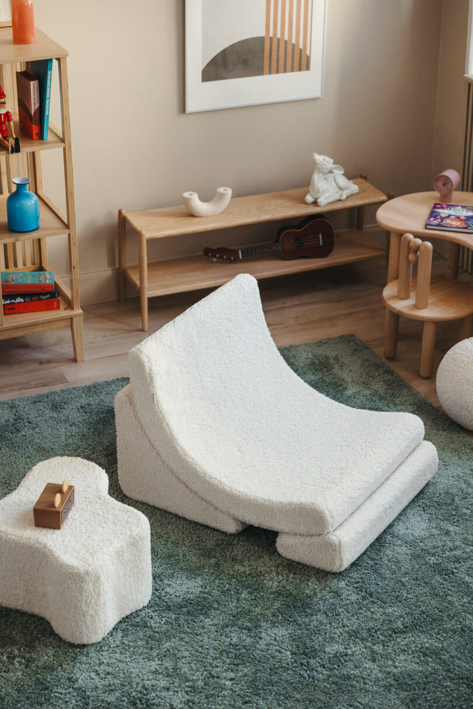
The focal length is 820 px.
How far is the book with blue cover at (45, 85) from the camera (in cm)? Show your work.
Edges: (42, 59), (42, 140)
Real size ≈ 29.4 cm
Size in the image = 140 − 59 = 81 px
Distance = focal length × real size ÷ size in the image = 820 × 29.4 ÷ 81 = 297.6 cm
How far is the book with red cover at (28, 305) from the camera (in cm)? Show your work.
Edges: (3, 311), (60, 303)
Real size ≈ 23.5 cm
Size in the image = √((60 − 3)² + (311 − 303)²) = 58 px
Distance = focal length × real size ÷ size in the image = 820 × 23.5 ÷ 58 = 332.2 cm
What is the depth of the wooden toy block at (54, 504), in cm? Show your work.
Edges: (66, 479), (39, 527)
Real size ≈ 13.9 cm
Size in the image = √((66 − 39)² + (527 − 479)²) = 55 px
Distance = focal length × real size ÷ size in the image = 820 × 13.9 ÷ 55 = 207.2 cm
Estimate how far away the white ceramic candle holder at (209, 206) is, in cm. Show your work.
Edges: (183, 203), (231, 196)
Real size ≈ 21.9 cm
Size in the image = √((231 − 183)² + (203 − 196)²) = 49 px
Distance = focal length × real size ÷ size in the image = 820 × 21.9 ÷ 49 = 366.5 cm
